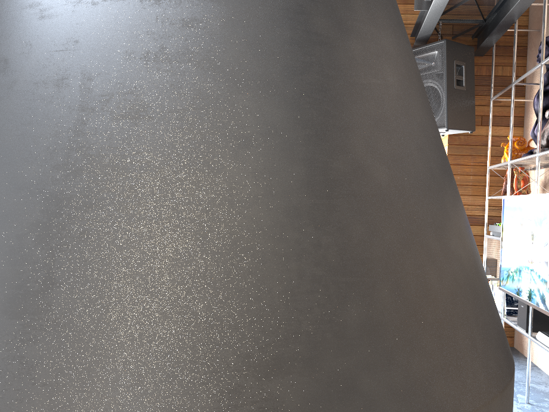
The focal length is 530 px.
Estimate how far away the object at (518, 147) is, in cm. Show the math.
Edges: (501, 161), (534, 142)
True span ≈ 28.8 cm
Span in pixels = √((534 - 501)² + (161 - 142)²) = 38 px
Distance from the camera = focal length × true span / span in pixels = 530 × 28.8 / 38 = 401.7 cm
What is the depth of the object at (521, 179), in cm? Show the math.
Edges: (522, 167), (522, 194)
True span ≈ 20.8 cm
Span in pixels = 194 - 167 = 27 px
Distance from the camera = focal length × true span / span in pixels = 530 × 20.8 / 27 = 408.3 cm
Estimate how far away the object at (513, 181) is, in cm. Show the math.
Edges: (514, 166), (514, 195)
True span ≈ 22.8 cm
Span in pixels = 195 - 166 = 29 px
Distance from the camera = focal length × true span / span in pixels = 530 × 22.8 / 29 = 416.7 cm
